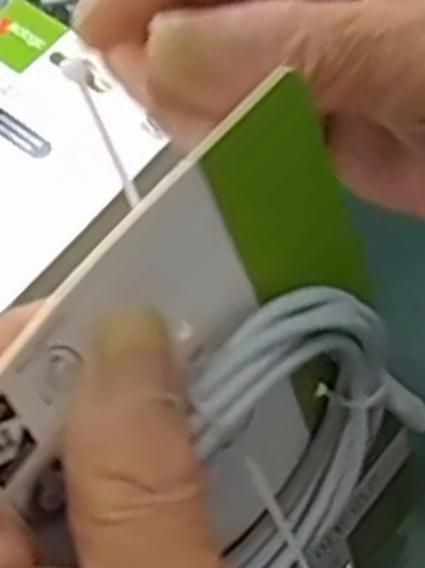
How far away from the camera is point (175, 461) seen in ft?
0.605

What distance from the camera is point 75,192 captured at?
0.364 metres

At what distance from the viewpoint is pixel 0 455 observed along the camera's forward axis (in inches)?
7.05

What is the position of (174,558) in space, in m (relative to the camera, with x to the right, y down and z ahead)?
(-0.006, 0.045, 0.177)

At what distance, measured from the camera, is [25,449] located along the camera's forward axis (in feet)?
0.608

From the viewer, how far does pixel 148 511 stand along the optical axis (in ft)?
0.587

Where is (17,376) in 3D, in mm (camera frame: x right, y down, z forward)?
(-33, 16, 179)

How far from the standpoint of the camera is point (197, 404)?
202 mm

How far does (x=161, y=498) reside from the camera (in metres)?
0.181

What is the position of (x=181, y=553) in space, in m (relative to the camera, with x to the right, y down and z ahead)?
(-0.005, 0.045, 0.179)

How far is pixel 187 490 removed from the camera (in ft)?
0.603

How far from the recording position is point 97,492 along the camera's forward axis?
0.592 ft
